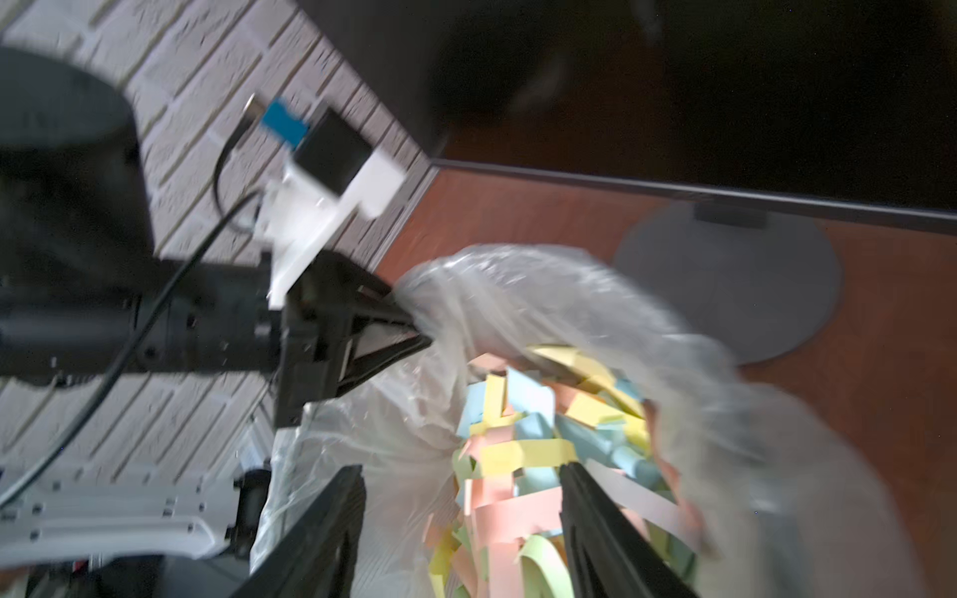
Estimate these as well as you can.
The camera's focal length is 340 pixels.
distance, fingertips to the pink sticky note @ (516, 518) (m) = 0.134
